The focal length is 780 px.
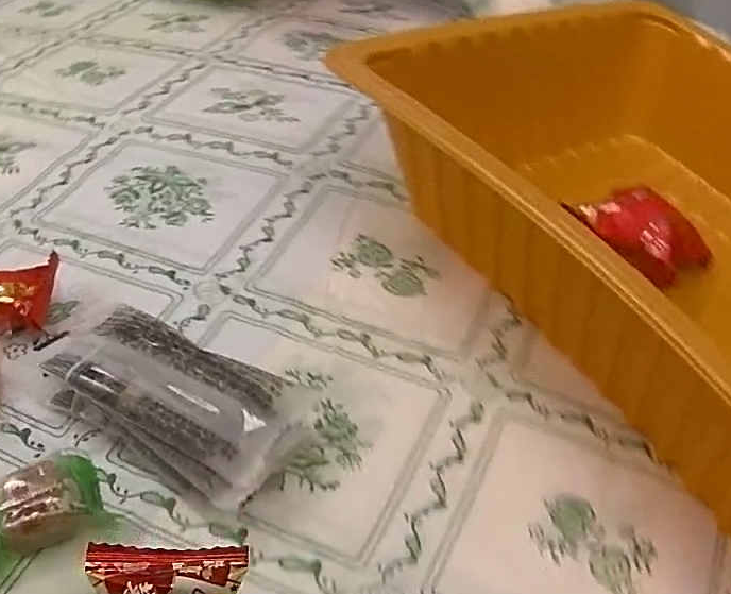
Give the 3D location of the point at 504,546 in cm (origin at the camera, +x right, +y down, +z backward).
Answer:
(4.0, 6.7, -21.2)

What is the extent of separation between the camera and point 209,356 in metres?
0.230

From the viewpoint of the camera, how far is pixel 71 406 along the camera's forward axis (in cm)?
23.1

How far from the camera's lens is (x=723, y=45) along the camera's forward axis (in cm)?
35.3

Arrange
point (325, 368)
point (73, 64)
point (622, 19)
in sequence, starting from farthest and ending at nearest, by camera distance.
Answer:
point (73, 64) → point (622, 19) → point (325, 368)

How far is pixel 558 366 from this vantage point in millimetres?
269

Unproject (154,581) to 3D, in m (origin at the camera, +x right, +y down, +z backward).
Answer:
(-0.035, 0.049, -0.127)

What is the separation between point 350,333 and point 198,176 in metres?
0.114

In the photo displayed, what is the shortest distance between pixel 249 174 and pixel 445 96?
0.297 feet

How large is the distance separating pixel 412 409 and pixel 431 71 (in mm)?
141

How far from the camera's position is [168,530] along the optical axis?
0.670 feet

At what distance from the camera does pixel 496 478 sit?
0.230 metres

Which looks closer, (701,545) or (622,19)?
(701,545)

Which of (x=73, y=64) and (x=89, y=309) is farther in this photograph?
(x=73, y=64)

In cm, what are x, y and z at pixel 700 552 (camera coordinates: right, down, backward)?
(10.4, 7.0, -21.7)

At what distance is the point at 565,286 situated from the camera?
0.244 meters

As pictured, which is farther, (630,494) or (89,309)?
(89,309)

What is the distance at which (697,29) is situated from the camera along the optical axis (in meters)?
0.364

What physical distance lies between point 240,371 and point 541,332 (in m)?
0.113

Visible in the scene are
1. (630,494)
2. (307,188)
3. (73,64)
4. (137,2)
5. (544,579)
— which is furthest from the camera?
(137,2)

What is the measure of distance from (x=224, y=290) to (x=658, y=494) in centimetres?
16.3

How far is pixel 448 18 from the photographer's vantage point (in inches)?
20.27

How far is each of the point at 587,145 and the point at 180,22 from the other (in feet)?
0.843
